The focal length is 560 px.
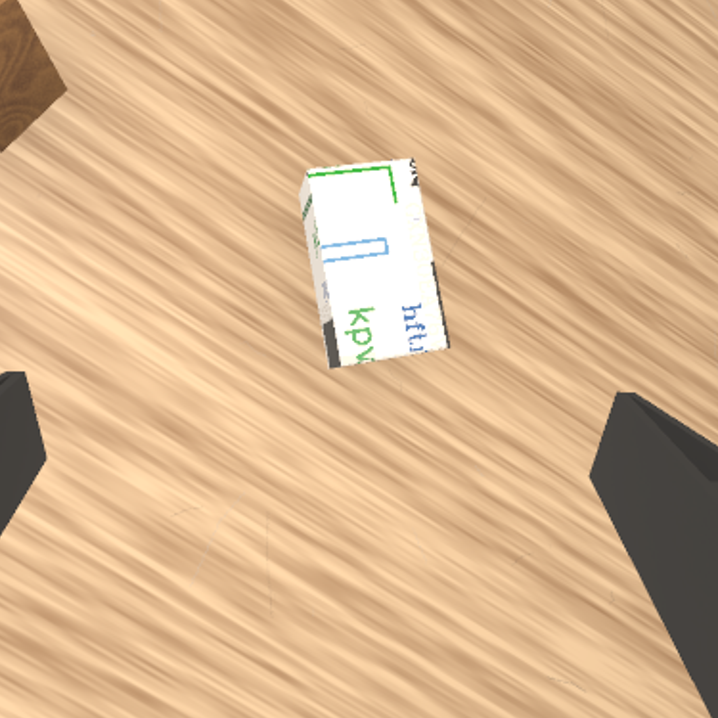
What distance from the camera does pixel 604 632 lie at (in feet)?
0.674

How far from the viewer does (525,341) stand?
20.5 cm

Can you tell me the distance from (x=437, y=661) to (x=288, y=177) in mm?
170

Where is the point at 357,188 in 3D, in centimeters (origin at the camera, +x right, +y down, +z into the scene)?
(-0.1, -5.3, 16.9)

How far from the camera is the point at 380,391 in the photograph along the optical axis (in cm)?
19.3

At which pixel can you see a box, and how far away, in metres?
(372, 263), 0.169 metres

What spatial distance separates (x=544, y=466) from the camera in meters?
0.204

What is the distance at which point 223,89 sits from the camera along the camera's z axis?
18.6cm

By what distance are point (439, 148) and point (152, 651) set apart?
0.632 ft

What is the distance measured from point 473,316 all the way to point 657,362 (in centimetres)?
7.4

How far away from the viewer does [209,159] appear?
0.184 meters

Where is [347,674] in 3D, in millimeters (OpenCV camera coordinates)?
(-4, 100, 185)

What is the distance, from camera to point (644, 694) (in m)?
0.208

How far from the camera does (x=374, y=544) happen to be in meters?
0.189
